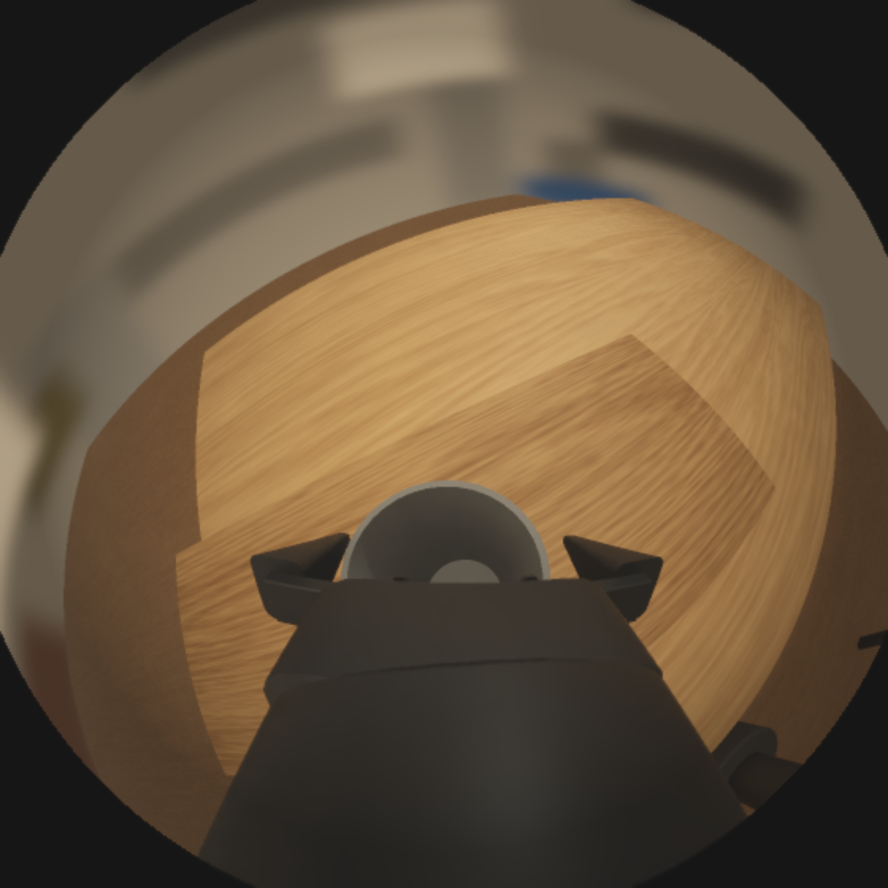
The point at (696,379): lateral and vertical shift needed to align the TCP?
11.7in to the right, 3.7in up.

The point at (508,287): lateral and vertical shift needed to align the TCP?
3.5in to the right, 9.1in up.

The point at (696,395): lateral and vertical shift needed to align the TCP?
11.1in to the right, 2.9in up.

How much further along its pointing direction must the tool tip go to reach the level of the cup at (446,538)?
About 1.9in.

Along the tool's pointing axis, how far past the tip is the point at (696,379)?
About 6.4in.

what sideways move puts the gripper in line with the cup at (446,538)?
0.2in to the left.

